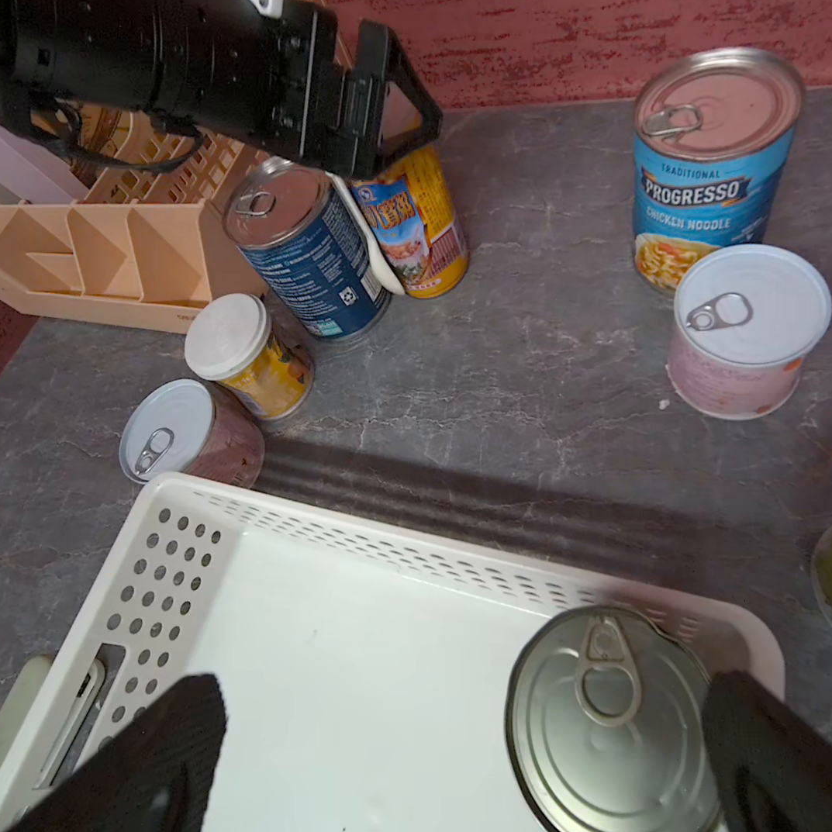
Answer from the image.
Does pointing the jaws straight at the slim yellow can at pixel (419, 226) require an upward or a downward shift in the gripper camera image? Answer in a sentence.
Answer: That's a move up.
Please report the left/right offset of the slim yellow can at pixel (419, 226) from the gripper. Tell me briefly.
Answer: About 2.8 cm left.
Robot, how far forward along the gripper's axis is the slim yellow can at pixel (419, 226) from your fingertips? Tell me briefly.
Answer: 32.9 cm ahead.
